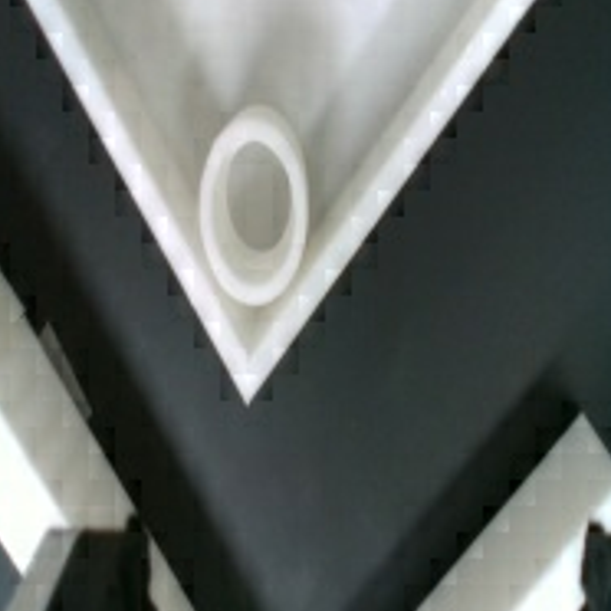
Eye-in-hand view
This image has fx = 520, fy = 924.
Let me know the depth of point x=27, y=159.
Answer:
7.4 in
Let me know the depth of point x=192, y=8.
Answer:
6.9 in
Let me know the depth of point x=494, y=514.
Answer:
8.3 in
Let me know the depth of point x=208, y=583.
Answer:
8.5 in
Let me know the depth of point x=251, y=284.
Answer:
6.6 in
